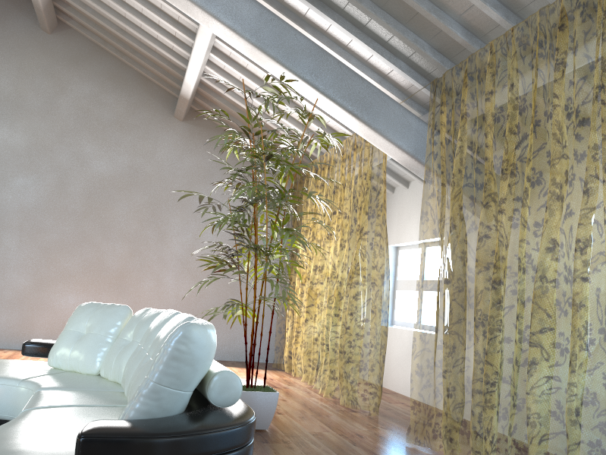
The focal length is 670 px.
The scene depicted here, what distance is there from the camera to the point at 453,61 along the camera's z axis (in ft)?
15.8

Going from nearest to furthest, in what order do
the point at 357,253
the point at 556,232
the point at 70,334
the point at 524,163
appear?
the point at 70,334
the point at 524,163
the point at 556,232
the point at 357,253

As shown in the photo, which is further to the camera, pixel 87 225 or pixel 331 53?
pixel 87 225

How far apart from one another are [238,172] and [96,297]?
4.86 m

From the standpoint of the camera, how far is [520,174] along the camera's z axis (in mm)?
9425

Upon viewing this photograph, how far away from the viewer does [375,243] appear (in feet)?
57.8

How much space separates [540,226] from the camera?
9.18 metres

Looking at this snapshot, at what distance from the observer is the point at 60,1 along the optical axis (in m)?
8.35

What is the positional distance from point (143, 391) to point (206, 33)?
4644 mm

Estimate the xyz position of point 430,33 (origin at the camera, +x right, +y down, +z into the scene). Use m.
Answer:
(0.89, -1.35, 4.67)

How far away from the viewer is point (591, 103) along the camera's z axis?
8.78 meters

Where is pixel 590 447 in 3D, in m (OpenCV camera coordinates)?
(3.38, 2.58, 7.76)

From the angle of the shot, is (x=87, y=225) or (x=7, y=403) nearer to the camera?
(x=7, y=403)

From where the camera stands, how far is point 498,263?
14475 mm

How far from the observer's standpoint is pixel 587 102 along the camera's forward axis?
28.4 feet

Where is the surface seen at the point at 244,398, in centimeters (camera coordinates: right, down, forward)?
(-39, 114, 450)

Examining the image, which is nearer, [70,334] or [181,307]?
[70,334]

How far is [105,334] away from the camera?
3906 millimetres

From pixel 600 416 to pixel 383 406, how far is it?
320cm

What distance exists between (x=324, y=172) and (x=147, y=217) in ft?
45.6

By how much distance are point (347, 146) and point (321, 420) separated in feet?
27.5

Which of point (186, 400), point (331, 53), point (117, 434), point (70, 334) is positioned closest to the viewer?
point (117, 434)

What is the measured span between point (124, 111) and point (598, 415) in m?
7.07
